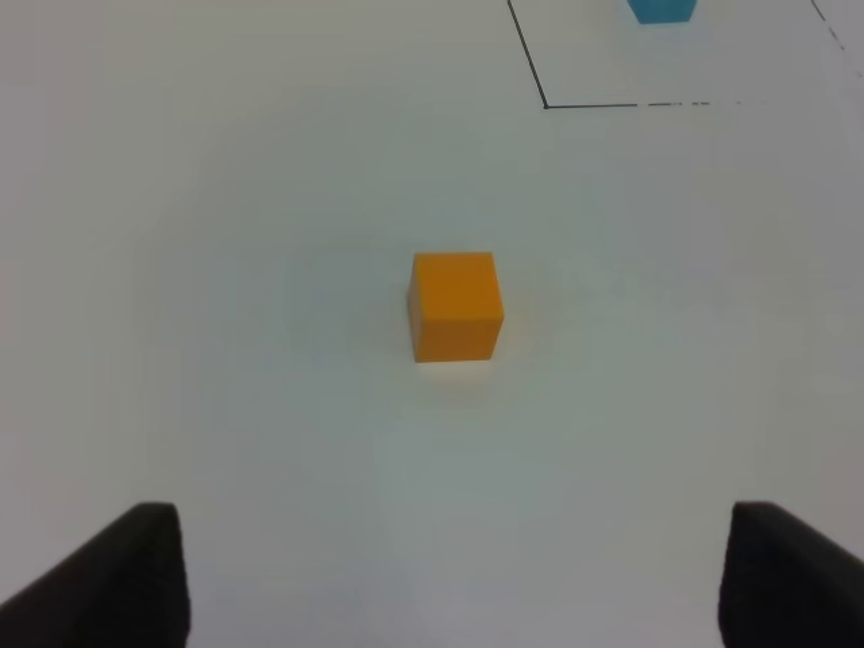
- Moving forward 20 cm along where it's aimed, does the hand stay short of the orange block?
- yes
